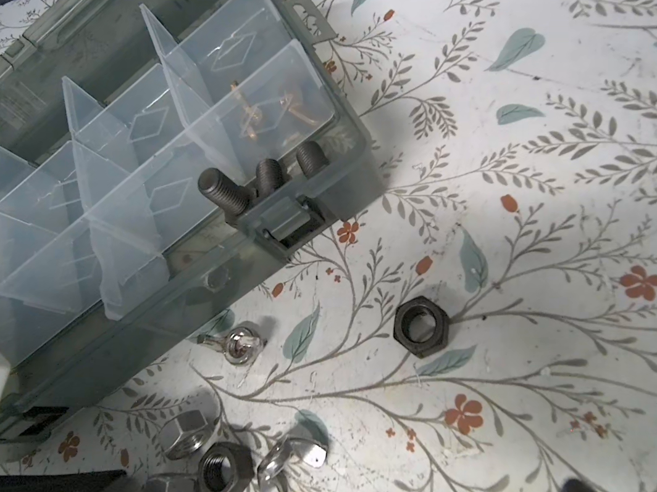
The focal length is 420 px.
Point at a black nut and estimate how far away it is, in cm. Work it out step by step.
Position in the image: (418, 311)
Edges: (398, 308), (445, 346)
Span in pixels = sqrt((445 - 398)^2 + (346 - 308)^2) = 60 px
Actual span: about 2.7 cm
Depth = focal length * actual span / span in pixels = 420 * 2.7 / 60 = 18.9 cm
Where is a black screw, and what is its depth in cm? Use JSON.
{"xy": [220, 190], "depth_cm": 23.1}
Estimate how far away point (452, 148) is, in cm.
22.6
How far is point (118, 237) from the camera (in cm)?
24.3
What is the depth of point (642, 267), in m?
0.176
